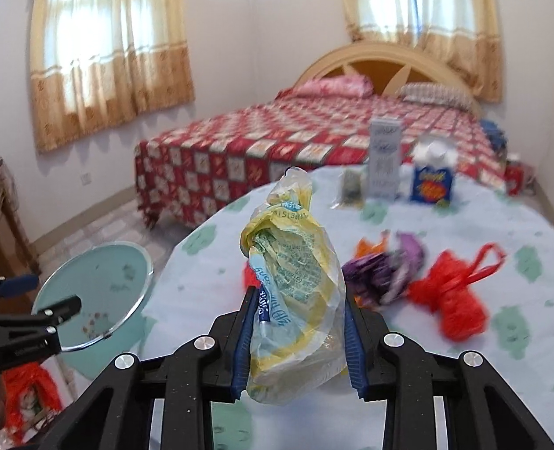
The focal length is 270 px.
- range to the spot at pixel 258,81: 2.96 m
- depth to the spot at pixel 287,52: 2.58 m
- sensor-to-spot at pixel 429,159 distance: 0.36 m
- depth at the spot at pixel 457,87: 1.71 m
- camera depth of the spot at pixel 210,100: 2.56 m
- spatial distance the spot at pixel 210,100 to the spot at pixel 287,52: 1.01 m
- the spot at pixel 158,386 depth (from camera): 0.06 m
